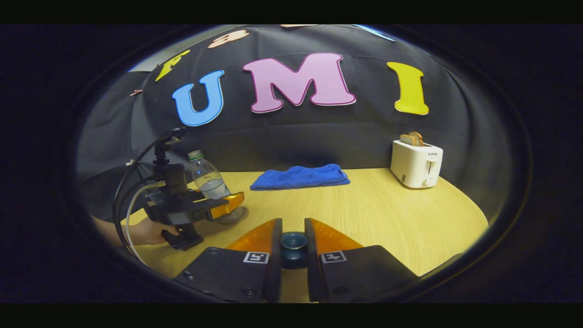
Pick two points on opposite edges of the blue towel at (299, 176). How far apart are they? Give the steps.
True size ≈ 32.9 cm
Edges: (256, 179), (345, 174)
Apparent size = √((345 − 256)² + (179 − 174)²) = 89 px
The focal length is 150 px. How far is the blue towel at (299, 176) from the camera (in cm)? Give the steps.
Depth = focal length × true size / apparent size = 150 × 32.9 / 89 = 55.4 cm
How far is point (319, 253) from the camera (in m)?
0.076
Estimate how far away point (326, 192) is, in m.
0.431
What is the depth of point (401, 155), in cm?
39.6
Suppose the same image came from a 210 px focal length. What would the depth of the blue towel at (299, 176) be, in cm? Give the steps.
Depth = focal length × true size / apparent size = 210 × 32.9 / 89 = 77.6 cm
